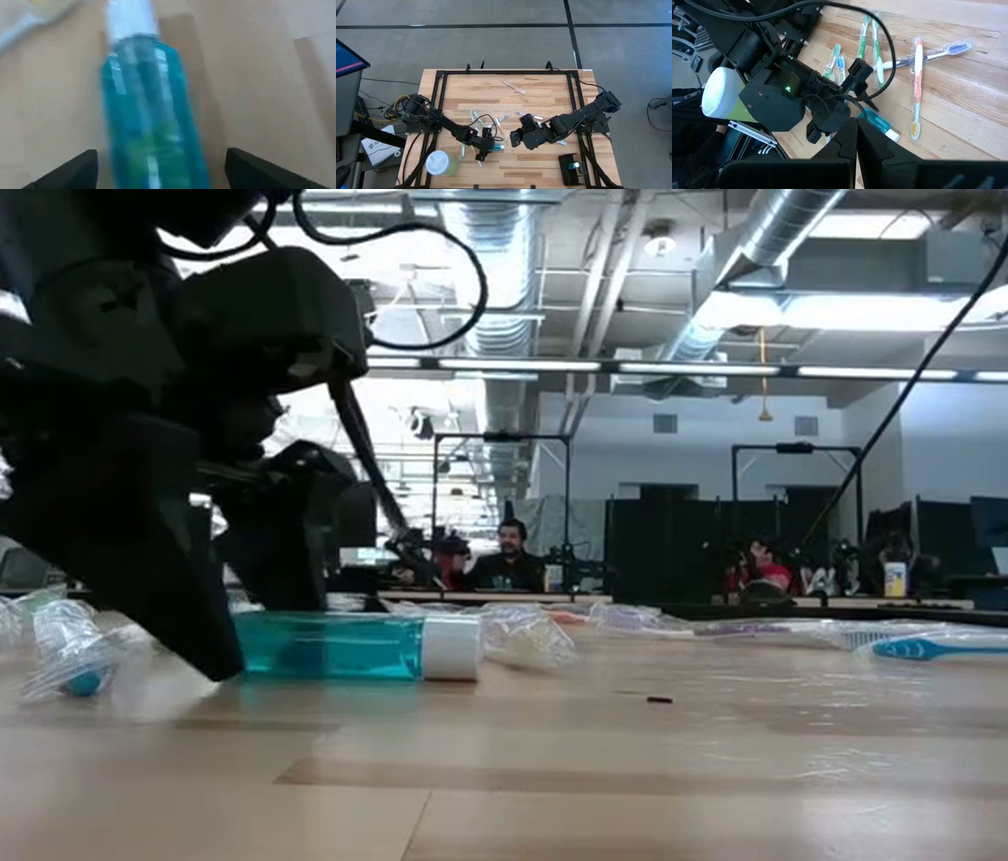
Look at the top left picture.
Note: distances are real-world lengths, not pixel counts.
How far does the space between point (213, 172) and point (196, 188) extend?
0.017 meters

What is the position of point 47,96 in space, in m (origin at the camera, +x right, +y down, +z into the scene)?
(-0.057, 0.001, 0.118)

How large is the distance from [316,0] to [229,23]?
0.046m

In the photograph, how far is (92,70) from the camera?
4.86 inches

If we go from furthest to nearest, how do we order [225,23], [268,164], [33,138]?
[225,23] → [33,138] → [268,164]

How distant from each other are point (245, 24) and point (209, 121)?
2.06 inches

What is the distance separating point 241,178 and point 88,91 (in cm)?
7.6

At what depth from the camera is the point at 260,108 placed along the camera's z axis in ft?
0.403

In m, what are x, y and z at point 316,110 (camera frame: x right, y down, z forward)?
(0.067, 0.007, 0.124)

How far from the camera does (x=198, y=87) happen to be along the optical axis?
124mm

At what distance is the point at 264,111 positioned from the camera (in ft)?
0.402

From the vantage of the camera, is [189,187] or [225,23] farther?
[225,23]

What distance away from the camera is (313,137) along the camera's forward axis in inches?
4.74

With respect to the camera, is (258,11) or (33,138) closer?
(33,138)

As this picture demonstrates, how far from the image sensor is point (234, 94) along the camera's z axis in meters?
0.124

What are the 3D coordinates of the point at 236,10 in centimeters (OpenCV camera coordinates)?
(3.4, -4.2, 13.7)

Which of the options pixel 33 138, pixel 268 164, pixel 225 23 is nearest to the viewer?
pixel 268 164

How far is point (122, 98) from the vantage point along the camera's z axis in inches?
3.80

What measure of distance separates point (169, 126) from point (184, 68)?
4.1cm

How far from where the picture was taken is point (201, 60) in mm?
128

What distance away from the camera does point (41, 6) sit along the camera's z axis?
121 mm

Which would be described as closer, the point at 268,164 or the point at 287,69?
the point at 268,164

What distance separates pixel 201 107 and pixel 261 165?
4.0 cm
